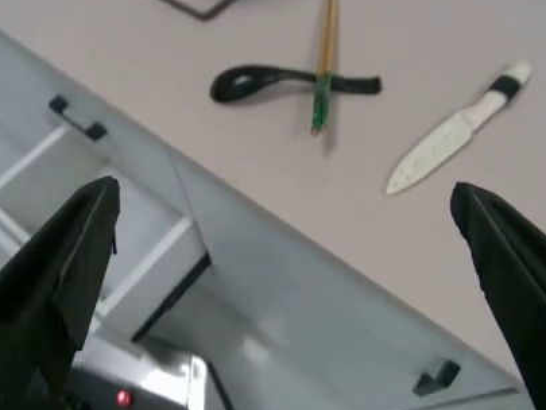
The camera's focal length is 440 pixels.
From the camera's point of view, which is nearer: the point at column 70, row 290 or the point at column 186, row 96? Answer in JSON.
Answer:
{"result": "point at column 70, row 290"}
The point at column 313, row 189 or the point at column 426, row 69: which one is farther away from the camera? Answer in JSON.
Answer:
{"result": "point at column 426, row 69"}
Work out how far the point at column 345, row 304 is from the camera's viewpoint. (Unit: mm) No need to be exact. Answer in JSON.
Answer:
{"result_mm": 470}
